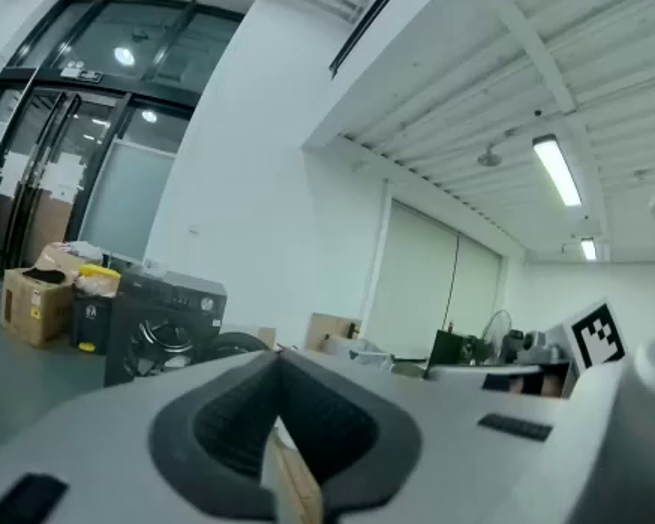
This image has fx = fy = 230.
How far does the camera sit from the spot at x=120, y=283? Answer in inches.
Approximately 33 in.
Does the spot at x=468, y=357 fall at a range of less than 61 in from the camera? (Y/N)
N.
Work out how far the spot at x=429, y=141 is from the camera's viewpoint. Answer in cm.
Approximately 212 cm.
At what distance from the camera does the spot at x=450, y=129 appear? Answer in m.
Approximately 1.86 m.
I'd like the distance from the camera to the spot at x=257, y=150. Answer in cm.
Approximately 196 cm.
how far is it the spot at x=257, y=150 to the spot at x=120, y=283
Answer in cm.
Approximately 170 cm.
